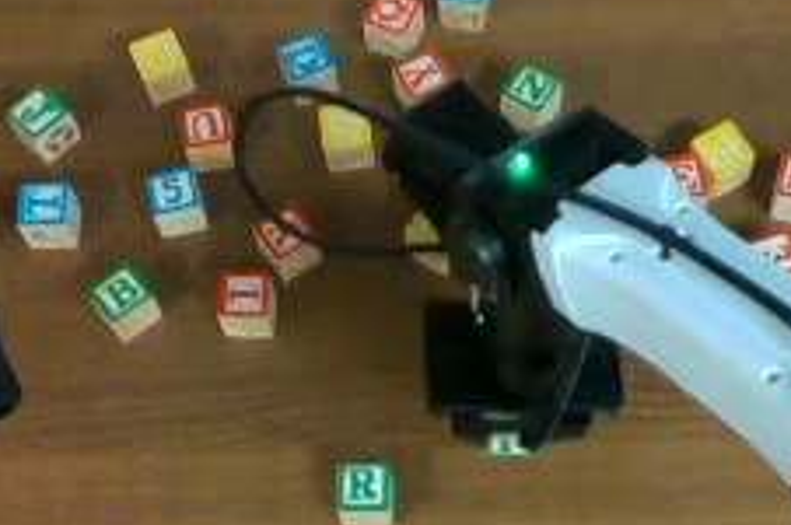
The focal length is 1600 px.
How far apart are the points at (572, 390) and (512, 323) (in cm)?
8.2
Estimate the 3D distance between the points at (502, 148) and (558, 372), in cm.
12.1
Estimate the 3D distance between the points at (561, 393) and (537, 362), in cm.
4.8
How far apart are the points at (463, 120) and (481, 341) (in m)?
0.12
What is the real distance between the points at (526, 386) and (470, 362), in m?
0.04
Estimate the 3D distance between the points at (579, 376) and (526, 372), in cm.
5.0
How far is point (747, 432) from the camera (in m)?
0.59
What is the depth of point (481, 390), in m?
0.82
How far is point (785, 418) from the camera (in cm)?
54.4
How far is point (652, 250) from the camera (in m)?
0.62
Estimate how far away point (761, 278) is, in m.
0.59
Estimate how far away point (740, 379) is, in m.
0.57
